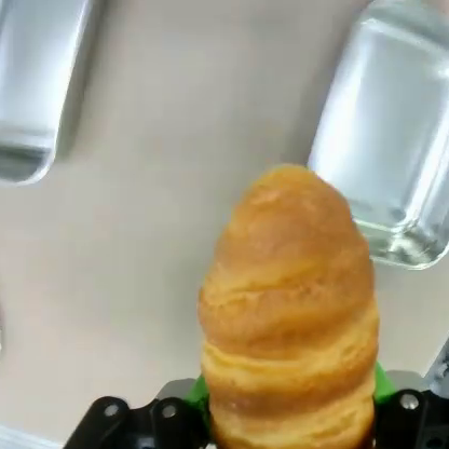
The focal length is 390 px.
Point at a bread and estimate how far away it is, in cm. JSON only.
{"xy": [288, 315], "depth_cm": 8.7}
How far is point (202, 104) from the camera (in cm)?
26.8
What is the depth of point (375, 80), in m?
0.271
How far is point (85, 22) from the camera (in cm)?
19.0
